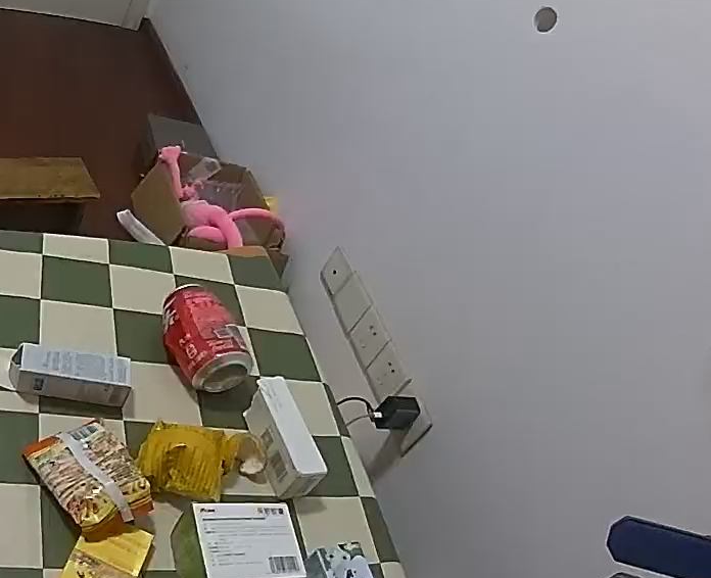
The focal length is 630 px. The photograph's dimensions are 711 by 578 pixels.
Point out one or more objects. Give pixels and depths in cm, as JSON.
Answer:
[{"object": "red can", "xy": [203, 336], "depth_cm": 60.0}, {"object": "pink toy", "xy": [212, 212], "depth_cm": 132.3}, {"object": "wall", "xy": [656, 226], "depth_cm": 74.9}, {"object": "small wooden stool", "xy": [26, 183], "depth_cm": 109.8}, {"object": "snack packet", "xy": [89, 484], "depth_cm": 43.7}, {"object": "crumpled yellow wrapper", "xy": [187, 459], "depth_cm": 49.3}]

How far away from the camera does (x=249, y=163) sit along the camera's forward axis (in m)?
1.66

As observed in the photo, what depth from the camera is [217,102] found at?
188.9 centimetres

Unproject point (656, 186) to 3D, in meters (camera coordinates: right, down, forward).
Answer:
(0.398, -0.150, 0.755)

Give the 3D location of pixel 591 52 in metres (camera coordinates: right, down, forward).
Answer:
(0.361, -0.361, 0.846)

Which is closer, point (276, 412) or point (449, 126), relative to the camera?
point (276, 412)

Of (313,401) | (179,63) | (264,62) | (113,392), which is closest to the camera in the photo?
(113,392)

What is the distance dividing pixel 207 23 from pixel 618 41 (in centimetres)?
161.6

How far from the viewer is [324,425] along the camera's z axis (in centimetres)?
67.3

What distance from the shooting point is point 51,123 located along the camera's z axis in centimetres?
172.0

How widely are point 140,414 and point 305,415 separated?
18.8 centimetres

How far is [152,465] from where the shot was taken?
48.6cm

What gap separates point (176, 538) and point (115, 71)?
7.119ft

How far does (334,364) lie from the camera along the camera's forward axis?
4.094ft

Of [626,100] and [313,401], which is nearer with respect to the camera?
[313,401]

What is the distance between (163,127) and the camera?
1796 millimetres

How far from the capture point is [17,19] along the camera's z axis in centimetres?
228.3

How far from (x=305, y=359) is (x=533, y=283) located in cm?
37.2
